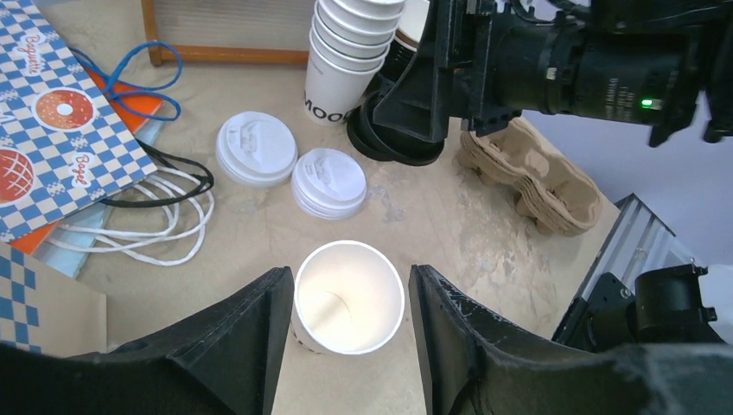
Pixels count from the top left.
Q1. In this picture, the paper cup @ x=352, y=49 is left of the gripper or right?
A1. Left

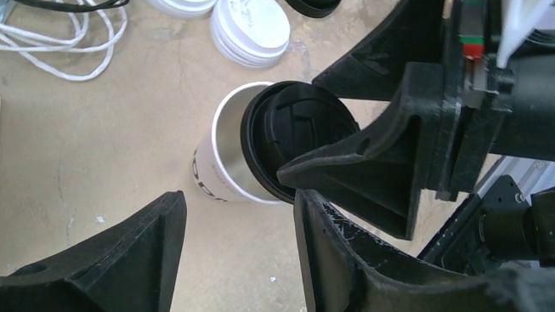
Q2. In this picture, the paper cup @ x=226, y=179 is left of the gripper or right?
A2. Left

